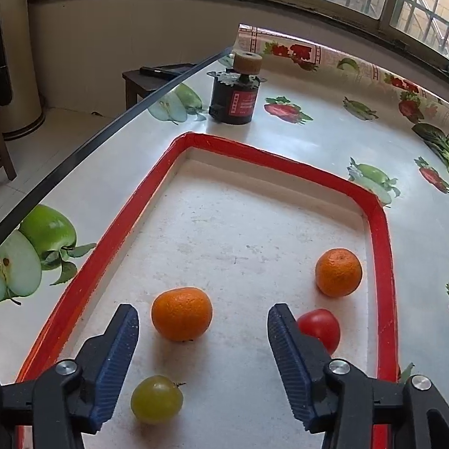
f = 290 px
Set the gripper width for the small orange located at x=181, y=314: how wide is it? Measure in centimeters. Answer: 3.5 cm
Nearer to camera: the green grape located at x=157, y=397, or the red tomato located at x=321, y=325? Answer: the green grape
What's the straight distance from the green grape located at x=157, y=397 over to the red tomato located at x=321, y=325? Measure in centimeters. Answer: 10.3 cm
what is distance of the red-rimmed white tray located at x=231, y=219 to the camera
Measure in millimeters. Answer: 244 mm
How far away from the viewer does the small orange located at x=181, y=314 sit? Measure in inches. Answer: 6.2 in
